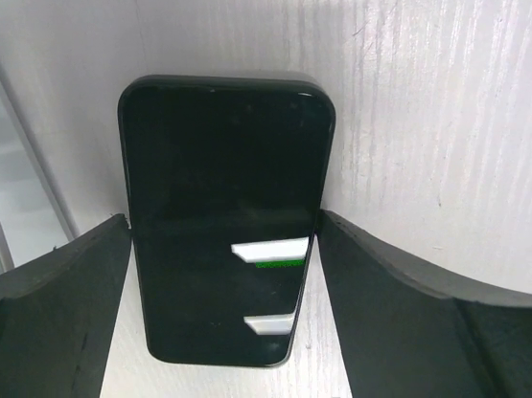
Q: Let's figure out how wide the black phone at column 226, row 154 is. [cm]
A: 7.1 centimeters
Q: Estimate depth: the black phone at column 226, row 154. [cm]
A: 12.7 centimeters
